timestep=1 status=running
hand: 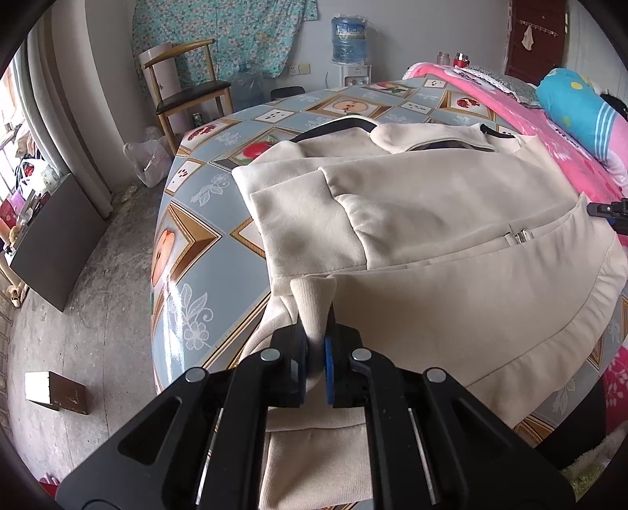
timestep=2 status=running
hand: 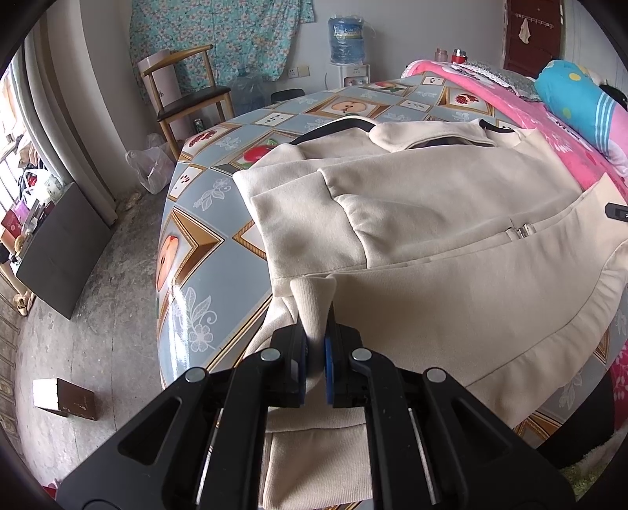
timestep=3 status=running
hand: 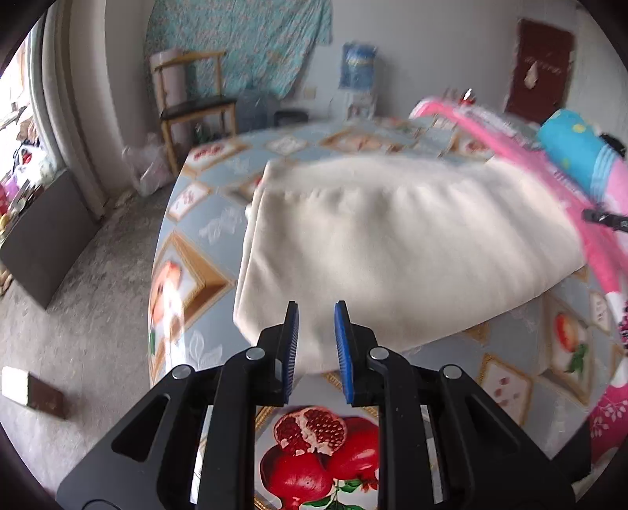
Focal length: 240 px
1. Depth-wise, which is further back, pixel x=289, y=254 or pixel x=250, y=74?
pixel x=250, y=74
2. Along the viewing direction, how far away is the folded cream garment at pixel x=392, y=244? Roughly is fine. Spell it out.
nineteen centimetres
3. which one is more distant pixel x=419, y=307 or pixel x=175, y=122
pixel x=175, y=122
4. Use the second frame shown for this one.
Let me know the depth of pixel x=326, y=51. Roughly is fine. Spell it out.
one hundred thirty-nine centimetres
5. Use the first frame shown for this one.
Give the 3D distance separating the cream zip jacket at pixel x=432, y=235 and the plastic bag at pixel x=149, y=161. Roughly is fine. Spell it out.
one hundred forty-five centimetres
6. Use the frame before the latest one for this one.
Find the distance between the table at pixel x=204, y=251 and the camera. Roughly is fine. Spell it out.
twenty-one centimetres
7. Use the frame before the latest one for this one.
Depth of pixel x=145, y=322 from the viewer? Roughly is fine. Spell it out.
sixty-eight centimetres
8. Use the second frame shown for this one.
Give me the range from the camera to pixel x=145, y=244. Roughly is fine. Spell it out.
ninety-one centimetres
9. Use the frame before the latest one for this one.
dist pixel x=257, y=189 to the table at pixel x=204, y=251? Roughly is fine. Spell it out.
eight centimetres
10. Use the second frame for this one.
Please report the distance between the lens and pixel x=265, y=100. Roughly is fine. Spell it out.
one hundred forty-five centimetres
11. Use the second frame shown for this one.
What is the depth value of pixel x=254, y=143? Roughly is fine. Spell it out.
thirty-four centimetres
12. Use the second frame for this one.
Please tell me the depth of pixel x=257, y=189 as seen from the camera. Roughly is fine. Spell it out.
twenty-three centimetres
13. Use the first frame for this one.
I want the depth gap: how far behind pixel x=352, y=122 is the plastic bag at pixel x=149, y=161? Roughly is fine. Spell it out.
seventy-nine centimetres
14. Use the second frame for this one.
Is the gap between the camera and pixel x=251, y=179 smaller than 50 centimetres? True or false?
true
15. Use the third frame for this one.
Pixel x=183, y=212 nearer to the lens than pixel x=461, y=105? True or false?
true
